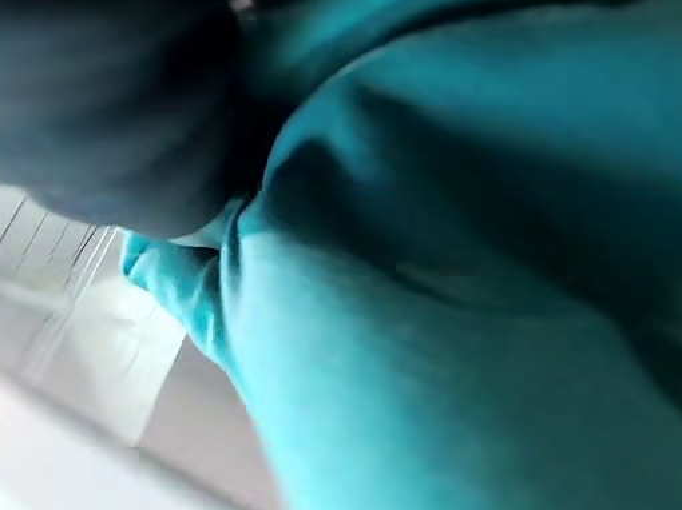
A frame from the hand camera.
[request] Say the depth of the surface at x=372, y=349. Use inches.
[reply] The distance between the lens and the surface at x=372, y=349 is 2.7 in.
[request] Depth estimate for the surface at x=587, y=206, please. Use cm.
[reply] The surface at x=587, y=206 has a depth from the camera of 7.9 cm.
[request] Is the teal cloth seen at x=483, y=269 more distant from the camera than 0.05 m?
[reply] yes
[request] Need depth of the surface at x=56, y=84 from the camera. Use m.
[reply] The distance from the camera to the surface at x=56, y=84 is 0.059 m.
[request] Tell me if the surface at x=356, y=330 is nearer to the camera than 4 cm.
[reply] no
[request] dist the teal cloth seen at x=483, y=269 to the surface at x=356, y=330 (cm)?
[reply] The straight-line distance between the teal cloth seen at x=483, y=269 and the surface at x=356, y=330 is 2.6 cm.
